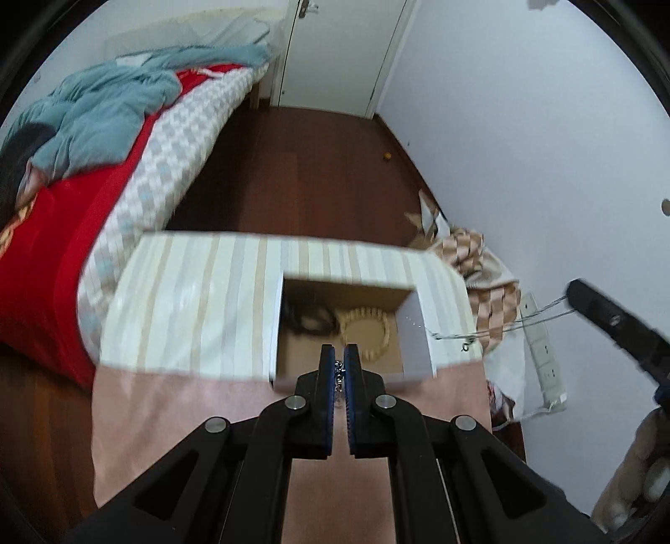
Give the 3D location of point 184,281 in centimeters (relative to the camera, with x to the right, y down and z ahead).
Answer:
(-21.8, -0.3, 31.9)

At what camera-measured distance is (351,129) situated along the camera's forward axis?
1.741 metres

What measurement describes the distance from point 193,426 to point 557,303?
955 mm

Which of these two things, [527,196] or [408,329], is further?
[527,196]

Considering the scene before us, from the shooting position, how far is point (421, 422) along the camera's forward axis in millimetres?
68

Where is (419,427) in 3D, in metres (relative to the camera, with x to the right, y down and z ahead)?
(0.025, 0.043, 0.066)

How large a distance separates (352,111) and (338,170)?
106.8 cm

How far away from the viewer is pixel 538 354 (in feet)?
2.146

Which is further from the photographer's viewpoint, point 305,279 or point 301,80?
point 301,80

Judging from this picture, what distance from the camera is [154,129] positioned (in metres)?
0.450

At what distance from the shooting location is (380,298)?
13.33 inches

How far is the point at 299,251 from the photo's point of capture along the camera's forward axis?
0.395 meters

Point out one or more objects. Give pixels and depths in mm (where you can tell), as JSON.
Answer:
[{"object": "red cover", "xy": [59, 251]}, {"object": "thin wire-like strand", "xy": [488, 331]}, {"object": "fine silver chain", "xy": [340, 370]}, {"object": "dark wooden floor", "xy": [310, 168], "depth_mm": 1302}, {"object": "open box", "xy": [413, 331], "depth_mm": 321}, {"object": "striped cream-and-beige cloth", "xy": [201, 293], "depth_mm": 318}]

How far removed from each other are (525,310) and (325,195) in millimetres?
1007

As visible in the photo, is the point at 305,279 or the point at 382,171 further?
the point at 382,171

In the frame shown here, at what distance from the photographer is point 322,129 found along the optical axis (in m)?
1.627

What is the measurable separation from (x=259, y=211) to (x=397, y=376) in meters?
0.964

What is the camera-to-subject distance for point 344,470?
0.788ft
